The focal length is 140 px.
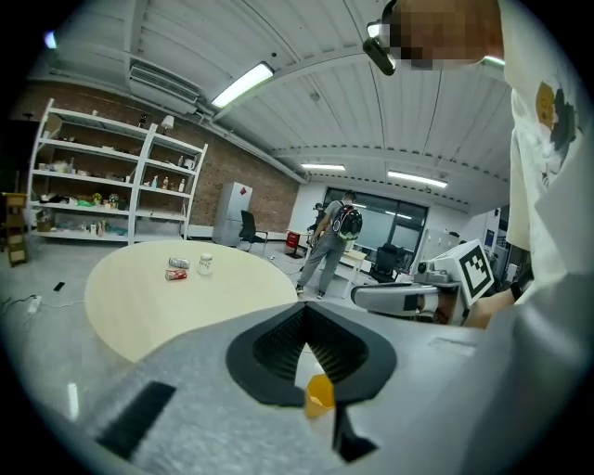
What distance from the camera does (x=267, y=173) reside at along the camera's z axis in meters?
4.178

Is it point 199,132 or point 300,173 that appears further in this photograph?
point 300,173

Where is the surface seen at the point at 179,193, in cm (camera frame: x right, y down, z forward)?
(-212.3, -71.8, 192.1)

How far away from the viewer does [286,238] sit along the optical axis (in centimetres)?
591.0

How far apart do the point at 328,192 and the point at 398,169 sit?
2.660m

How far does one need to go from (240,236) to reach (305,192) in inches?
135.60

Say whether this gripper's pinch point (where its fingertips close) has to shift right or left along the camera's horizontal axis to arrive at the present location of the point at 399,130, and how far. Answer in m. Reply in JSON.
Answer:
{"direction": "right", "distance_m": 1.545}

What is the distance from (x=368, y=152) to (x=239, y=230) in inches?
132.99

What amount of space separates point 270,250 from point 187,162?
2.989 m

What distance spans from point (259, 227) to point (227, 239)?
1562mm

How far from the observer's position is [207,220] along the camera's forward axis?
3.083 metres

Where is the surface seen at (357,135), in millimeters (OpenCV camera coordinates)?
(1047, -1862, 2209)

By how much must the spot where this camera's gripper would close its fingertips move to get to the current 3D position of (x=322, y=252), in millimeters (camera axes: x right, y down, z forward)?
(286, 206, 1863)

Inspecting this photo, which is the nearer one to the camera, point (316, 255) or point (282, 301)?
point (282, 301)

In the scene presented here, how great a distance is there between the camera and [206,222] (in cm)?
306.8

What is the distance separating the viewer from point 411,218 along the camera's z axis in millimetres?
3803

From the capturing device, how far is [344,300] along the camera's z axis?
222.9 cm

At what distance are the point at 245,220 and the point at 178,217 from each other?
1.305 meters

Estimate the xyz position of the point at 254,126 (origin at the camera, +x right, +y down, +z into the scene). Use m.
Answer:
(-1.089, -2.499, 2.666)

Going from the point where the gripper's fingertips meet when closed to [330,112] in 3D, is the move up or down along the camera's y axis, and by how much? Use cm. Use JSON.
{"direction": "up", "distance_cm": 203.7}

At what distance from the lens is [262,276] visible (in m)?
0.778

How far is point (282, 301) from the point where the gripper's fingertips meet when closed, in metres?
0.559

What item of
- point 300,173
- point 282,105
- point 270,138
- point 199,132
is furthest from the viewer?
point 300,173

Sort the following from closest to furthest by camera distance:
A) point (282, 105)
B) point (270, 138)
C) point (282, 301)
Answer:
point (282, 301), point (282, 105), point (270, 138)

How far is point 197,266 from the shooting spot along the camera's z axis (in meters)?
0.631

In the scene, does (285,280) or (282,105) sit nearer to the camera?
(285,280)

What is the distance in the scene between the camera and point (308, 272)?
81.47 inches
